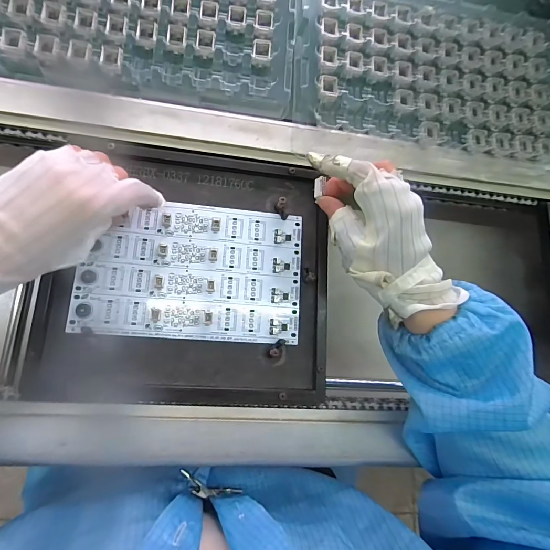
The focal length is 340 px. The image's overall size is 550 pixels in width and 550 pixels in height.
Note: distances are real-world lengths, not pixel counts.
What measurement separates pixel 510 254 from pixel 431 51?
29.2cm

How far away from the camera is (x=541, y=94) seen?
0.414 metres

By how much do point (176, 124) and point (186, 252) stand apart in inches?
5.26

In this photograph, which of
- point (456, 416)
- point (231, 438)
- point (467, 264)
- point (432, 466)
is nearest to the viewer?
point (456, 416)

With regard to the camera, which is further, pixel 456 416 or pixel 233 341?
pixel 233 341

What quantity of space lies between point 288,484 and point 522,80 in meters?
0.527

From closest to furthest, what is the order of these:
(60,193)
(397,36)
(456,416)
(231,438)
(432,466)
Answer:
1. (60,193)
2. (456,416)
3. (231,438)
4. (432,466)
5. (397,36)

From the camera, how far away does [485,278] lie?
0.530 meters

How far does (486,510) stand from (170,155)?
41.0cm

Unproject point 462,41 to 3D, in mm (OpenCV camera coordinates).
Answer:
(222, -280, 400)

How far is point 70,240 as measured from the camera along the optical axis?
22.6 cm

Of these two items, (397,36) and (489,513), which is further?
(397,36)

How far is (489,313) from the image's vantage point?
279 millimetres

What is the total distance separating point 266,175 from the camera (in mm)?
350

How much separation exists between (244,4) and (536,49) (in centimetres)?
35.6

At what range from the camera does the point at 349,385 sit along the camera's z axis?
1.365ft

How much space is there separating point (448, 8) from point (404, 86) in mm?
120

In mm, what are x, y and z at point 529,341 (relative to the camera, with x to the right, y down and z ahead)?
(187, 48, 266)

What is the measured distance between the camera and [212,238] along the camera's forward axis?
330 mm

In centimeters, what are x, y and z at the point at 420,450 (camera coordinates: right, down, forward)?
(13.0, 15.7, 32.6)

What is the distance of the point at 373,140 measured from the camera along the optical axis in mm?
371

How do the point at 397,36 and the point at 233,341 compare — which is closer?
the point at 233,341

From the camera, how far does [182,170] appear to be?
33.5 cm
